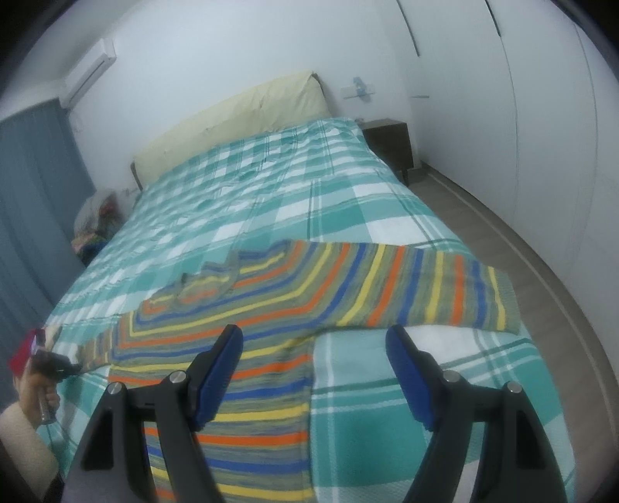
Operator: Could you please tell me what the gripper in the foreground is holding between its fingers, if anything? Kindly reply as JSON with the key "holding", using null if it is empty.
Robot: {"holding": null}
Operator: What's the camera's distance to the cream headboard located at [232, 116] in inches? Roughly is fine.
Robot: 51 inches
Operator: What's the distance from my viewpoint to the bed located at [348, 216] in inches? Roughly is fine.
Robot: 16 inches
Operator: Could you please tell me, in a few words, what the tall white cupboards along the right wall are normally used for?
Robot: Storing clothes and belongings
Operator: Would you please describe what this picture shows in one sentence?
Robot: An open gripper with blue-padded fingers is in front of a striped long-sleeved garment laid out on a bed with a teal-and-white checked cover, in a bedroom with white wardrobes, while a person's hand holds a dark device at the left edge.
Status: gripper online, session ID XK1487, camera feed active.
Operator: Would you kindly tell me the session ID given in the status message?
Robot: The session ID is XK1487.
